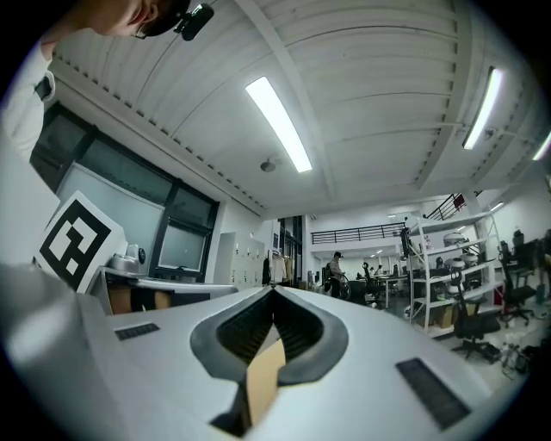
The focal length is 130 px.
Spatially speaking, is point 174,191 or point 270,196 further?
point 270,196

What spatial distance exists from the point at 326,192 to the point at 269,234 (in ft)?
6.543

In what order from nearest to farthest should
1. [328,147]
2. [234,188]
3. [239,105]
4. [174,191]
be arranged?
[239,105]
[328,147]
[174,191]
[234,188]

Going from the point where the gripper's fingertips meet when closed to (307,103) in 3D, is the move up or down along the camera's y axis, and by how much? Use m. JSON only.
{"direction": "up", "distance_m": 1.169}

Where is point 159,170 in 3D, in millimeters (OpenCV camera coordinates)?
(-1899, -886, 1661)

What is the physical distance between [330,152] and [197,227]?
2.512 m

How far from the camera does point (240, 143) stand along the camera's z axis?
1.625 metres

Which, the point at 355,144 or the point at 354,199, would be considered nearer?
the point at 355,144

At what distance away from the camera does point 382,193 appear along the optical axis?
2136 mm

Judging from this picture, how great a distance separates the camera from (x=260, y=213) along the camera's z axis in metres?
3.388

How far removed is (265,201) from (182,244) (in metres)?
1.993

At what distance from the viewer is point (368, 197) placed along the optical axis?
2262 millimetres

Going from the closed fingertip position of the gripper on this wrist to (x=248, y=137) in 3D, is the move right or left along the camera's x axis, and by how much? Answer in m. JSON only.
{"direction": "left", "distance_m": 0.338}

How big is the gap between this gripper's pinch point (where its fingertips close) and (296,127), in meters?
1.775

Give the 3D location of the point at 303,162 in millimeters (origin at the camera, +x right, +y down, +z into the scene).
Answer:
(350, -738, 1469)

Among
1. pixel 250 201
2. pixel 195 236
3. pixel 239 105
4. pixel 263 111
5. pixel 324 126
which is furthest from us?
pixel 250 201

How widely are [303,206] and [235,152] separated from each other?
6.038 feet

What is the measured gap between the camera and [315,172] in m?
2.080

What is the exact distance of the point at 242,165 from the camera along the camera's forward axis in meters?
2.046

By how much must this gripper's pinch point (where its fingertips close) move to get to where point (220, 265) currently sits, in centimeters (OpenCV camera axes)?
(-86.5, 63.3, 188.0)

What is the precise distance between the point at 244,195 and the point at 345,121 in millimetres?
2303

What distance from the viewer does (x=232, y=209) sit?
2.600 meters

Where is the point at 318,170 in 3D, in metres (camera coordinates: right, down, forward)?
(0.743, -0.878, 2.032)

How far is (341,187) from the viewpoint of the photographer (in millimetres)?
2366

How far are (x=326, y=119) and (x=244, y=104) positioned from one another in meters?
0.933

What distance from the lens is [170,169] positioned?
66.39 inches

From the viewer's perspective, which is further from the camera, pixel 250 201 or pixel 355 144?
pixel 250 201
